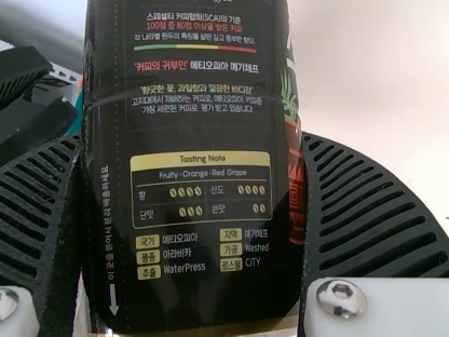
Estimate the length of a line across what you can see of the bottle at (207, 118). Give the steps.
Real span ≈ 5.2 cm
Endpoints: (85, 121), (298, 117)
Span in the image = sqrt((298 - 85)^2 + (121 - 117)^2) = 213 px
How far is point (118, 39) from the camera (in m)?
0.098
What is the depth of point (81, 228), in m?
0.100
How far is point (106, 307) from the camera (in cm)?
9.0
